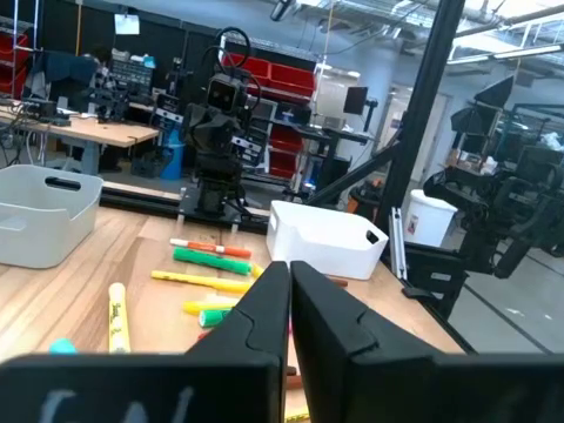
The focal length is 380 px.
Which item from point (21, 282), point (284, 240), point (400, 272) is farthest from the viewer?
point (400, 272)

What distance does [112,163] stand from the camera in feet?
9.144

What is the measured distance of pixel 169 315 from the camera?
43.4 centimetres

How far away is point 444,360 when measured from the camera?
0.037 meters

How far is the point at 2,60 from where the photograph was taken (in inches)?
142.48

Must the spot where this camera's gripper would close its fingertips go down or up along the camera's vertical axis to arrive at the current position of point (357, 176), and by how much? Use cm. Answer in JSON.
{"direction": "up", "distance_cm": 9.0}

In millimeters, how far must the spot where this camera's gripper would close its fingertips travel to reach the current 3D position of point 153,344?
320

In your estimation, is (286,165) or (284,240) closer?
(284,240)

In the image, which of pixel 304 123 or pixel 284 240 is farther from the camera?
pixel 304 123

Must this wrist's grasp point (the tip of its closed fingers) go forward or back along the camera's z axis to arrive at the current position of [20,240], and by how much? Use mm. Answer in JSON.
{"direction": "forward", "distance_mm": 326}

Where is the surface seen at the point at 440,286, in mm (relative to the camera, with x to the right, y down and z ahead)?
(346, 164, 857)

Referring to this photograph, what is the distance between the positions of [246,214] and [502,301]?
3018 millimetres

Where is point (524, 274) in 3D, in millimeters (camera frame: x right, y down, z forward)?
(2403, 626, 3911)

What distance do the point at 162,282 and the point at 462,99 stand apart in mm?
5011

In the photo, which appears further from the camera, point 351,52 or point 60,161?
point 351,52

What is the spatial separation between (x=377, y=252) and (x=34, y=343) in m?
0.505

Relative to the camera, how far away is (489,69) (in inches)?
183.39

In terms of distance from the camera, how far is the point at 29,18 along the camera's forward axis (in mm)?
3851

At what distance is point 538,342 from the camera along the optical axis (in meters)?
2.545

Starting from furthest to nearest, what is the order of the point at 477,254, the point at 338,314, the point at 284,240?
1. the point at 477,254
2. the point at 284,240
3. the point at 338,314

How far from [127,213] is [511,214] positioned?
2.580 feet

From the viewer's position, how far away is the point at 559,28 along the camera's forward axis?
4418 mm

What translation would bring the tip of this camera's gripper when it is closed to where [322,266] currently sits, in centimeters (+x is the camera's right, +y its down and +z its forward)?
(6.3, 7.1, 52.6)

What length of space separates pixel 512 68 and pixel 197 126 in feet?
17.131

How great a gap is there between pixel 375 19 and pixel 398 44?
40.3cm

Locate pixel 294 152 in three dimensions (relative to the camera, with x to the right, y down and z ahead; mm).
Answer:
(134, -683, 4418)

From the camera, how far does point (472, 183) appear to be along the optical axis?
0.879 meters
